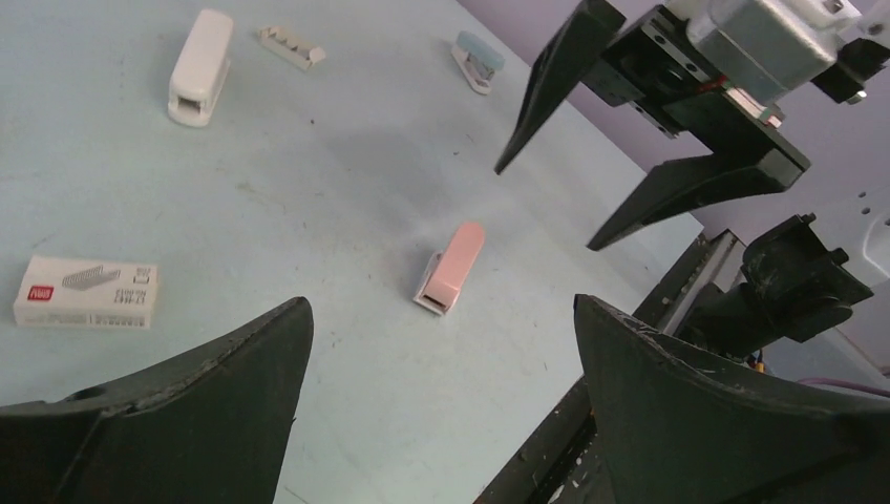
the white box at (79, 293) width estimate (m): 0.03
closest to lens, the small pink stapler or the white box at (79, 293): white box
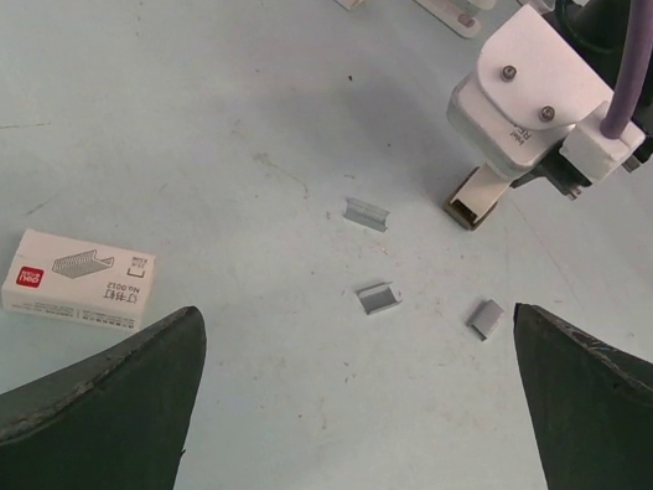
the small box width estimate (m): 0.03
